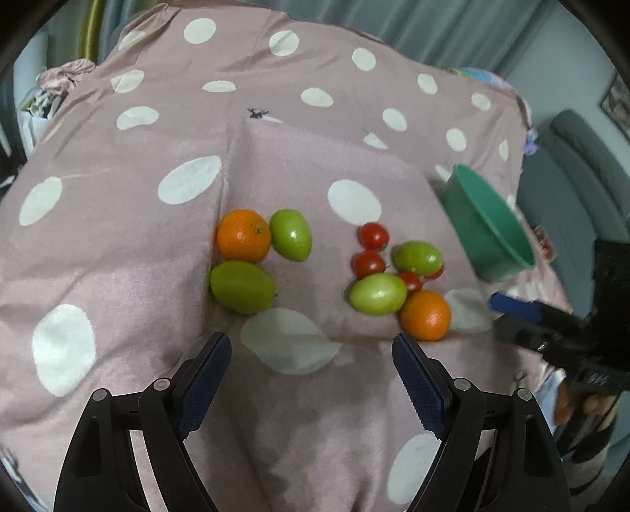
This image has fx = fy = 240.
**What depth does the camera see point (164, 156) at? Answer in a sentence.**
The z-distance from the camera to point (164, 156) is 21.4 centimetres.

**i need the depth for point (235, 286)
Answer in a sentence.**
Point (235, 286) lies at roughly 14.9 centimetres from the camera.

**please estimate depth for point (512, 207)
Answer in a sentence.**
Point (512, 207) lies at roughly 58.5 centimetres from the camera.

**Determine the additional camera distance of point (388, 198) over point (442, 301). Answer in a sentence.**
From the camera, point (388, 198) is more distant than point (442, 301) by 11.1 centimetres.

